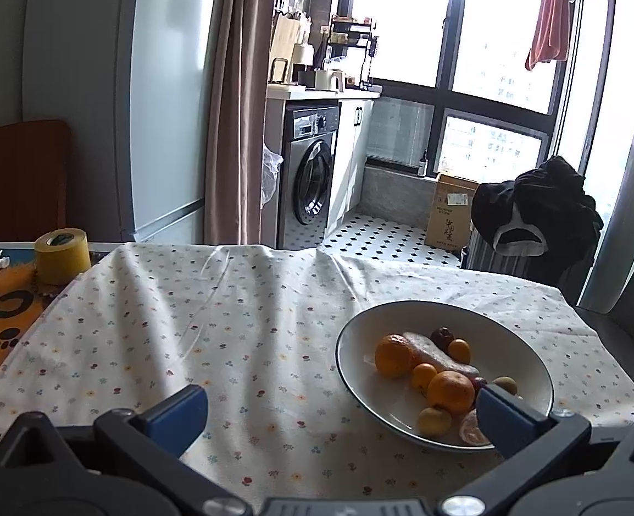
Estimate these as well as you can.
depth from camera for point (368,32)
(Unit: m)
2.54 m
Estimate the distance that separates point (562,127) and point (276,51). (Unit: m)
1.86 m
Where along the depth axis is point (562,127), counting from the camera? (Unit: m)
2.22 m
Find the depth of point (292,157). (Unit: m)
1.77 m
